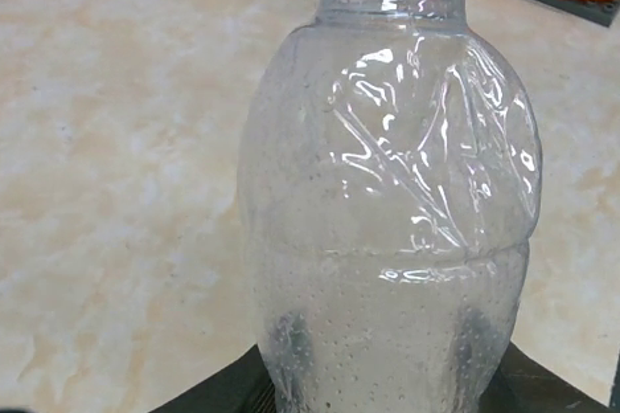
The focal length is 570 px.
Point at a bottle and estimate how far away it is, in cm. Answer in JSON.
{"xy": [391, 162], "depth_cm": 8.2}
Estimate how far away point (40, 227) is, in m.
0.37
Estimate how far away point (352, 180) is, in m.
0.08
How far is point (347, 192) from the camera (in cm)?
8.2
